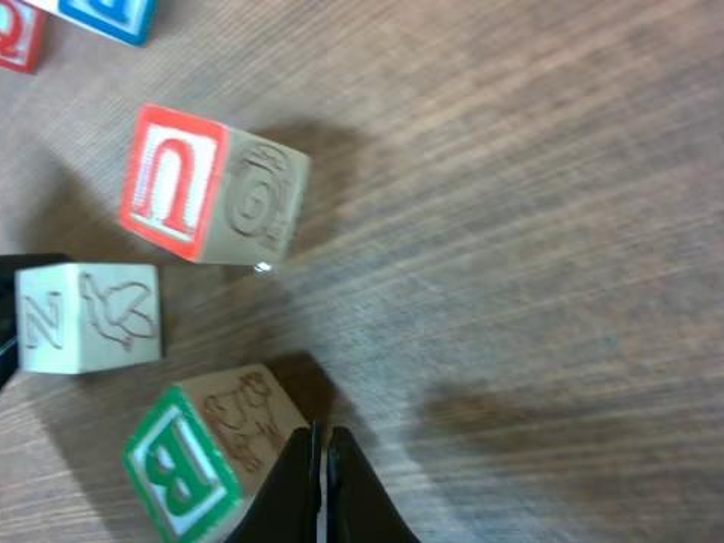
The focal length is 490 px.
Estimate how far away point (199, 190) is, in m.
0.104
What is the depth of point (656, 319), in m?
0.085
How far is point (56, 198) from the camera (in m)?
0.190
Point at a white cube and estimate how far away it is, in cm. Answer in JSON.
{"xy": [88, 303], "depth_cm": 13.4}
